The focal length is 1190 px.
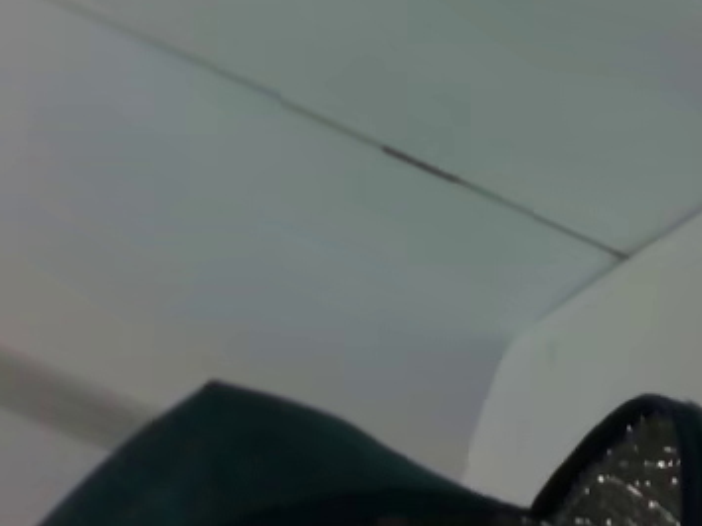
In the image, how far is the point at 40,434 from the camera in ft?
3.823

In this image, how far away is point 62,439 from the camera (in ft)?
3.834

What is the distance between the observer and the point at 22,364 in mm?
1130

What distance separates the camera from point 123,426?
117.6 centimetres

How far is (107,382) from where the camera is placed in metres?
1.104

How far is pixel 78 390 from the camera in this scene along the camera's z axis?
3.766 feet

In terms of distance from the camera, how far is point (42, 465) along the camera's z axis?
116.7 centimetres

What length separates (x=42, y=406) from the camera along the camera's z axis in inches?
45.84
